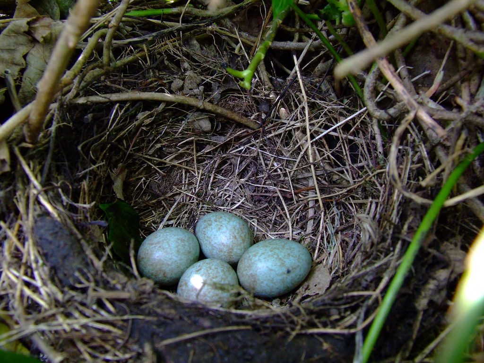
Operator: Let me check the distance from the green stem seen at [327, 47] to the brown leaf seen at [38, 57].
Robot: ~4.7 in
Operator: Measure the egg clutch for me, longest side.
Robot: ~2.7 in
Operator: how wide the speckled egg seen at [274, 267] is?
Robot: ~0.9 in
Operator: In this picture, how far from the camera is the green leaf seen at [122, 227]?
Robot: ~7.8 in
